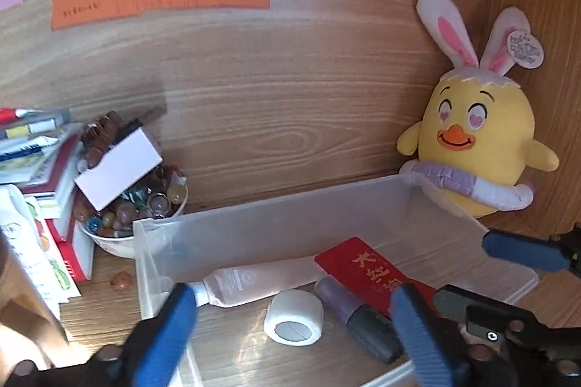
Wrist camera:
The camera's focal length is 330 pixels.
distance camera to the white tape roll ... 20.5 cm
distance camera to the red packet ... 26.6 cm
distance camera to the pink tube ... 25.8 cm
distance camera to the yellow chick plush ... 30.2 cm
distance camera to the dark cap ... 22.5 cm
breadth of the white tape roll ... 4.0 cm
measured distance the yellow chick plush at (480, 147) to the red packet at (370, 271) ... 18.1 cm
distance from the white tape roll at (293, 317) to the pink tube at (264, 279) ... 6.0 cm
